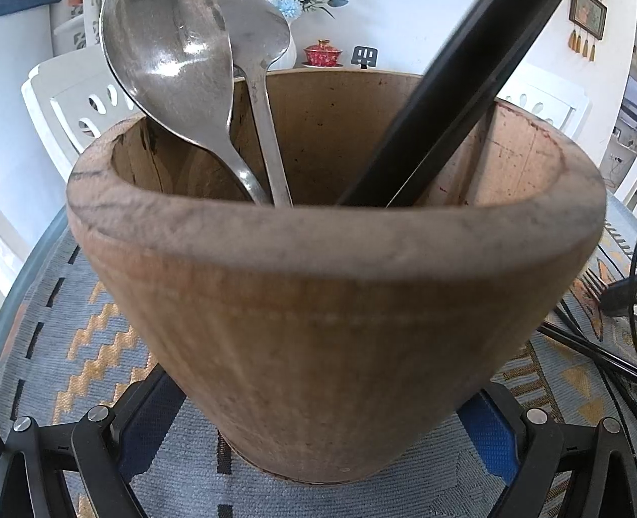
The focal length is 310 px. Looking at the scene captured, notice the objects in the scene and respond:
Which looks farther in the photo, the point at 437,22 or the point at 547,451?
the point at 437,22

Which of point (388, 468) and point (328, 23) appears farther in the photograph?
point (328, 23)

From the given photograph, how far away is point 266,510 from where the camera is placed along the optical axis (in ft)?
0.30

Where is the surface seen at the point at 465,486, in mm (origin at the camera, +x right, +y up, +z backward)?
(65, -99, -96)

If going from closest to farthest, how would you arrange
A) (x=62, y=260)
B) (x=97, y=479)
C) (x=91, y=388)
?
(x=97, y=479)
(x=91, y=388)
(x=62, y=260)

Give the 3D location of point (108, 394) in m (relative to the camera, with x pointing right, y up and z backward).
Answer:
(-0.103, -0.066, -0.115)

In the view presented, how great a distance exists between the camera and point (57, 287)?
156 mm

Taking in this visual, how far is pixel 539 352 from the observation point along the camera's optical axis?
147 millimetres

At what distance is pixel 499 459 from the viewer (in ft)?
0.20

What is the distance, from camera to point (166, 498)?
8.7 cm

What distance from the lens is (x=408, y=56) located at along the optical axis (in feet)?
2.69

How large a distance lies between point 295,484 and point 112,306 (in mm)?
140

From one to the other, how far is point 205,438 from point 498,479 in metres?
0.13

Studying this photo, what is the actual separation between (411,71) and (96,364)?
1.09 m

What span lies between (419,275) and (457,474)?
12.7cm

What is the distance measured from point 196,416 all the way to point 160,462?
0.03 metres

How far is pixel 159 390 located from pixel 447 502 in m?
0.12

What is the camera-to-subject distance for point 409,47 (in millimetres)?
800

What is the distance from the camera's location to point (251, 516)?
87 mm

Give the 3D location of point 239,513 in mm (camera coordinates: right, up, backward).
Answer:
(-31, -99, -88)

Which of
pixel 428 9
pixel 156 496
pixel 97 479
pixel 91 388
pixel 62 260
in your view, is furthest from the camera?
pixel 428 9

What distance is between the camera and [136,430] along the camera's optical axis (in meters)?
0.06
